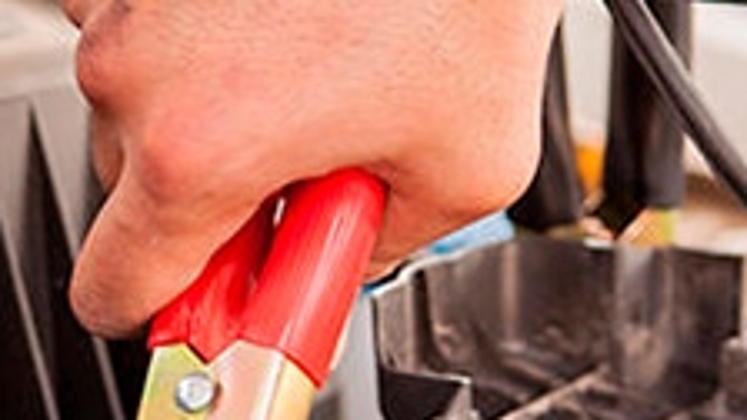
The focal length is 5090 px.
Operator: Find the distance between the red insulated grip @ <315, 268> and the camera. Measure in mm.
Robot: Approximately 1130 mm
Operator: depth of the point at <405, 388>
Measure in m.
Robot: Approximately 1.251 m
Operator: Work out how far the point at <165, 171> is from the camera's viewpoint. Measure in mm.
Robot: Approximately 1106 mm
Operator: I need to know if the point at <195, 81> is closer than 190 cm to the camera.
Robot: Yep
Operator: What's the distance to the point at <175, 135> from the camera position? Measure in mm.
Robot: Approximately 1102 mm
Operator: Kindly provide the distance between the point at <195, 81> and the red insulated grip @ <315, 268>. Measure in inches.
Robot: Approximately 2.2 in
